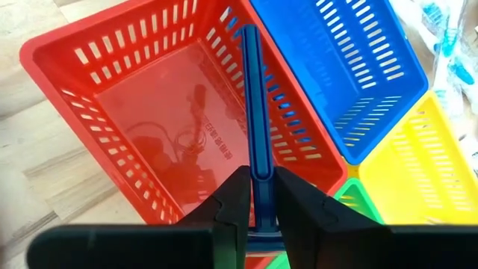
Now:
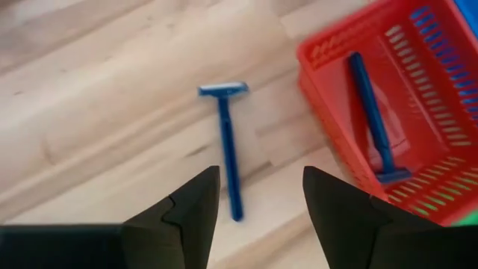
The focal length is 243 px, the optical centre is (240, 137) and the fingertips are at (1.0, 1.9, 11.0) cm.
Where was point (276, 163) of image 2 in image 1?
[63, 214]
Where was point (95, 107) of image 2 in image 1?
out of view
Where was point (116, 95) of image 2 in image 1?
out of view
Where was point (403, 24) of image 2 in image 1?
[216, 26]
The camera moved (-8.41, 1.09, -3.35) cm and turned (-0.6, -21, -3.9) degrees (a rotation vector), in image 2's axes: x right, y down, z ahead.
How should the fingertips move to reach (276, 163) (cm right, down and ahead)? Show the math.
Same point in image 1: (63, 214)
Lens distortion: small
Corrected for the turn = (63, 214) rotated by (0.6, 21, 3.9) degrees = (171, 191)
Disparity in x = 171 - 276 = -105 px
Pixels from centre = 171 - 240 = -69 px
Depth = (focal length * move right - pixels from centre * move ahead) / disparity = (243 * (-8.41) - (-69) * (-3.35)) / (-105) = (-2043.63 - 231.15) / (-105) = -2274.78 / (-105) = 21.7 cm
Right of the camera = (x - centre x) * depth / focal length = (276 - 240) * 21.7 / 243 = 3.2 cm
Down from the camera = (y - centre y) * depth / focal length = (163 - 137) * 21.7 / 243 = 2.3 cm
Offset = (right, down, depth) - fingertips = (3.2, 2.3, 21.7) - (1.0, 1.9, 11.0) = (2.2, 0.4, 10.7) cm
Would closing now pinch that exact spot? no
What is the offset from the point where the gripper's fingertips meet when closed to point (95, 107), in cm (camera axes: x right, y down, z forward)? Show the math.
Same point in image 1: out of view, so can't triangulate
Estimated depth ≈ 19.8 cm
Right of the camera ≈ -12.0 cm
Down from the camera ≈ -2.5 cm
Offset = (right, down, depth) - fingertips = (-12.0, -2.5, 19.8) - (1.0, 1.9, 11.0) = (-13.0, -4.4, 8.8) cm
Would closing now pinch that exact spot? no
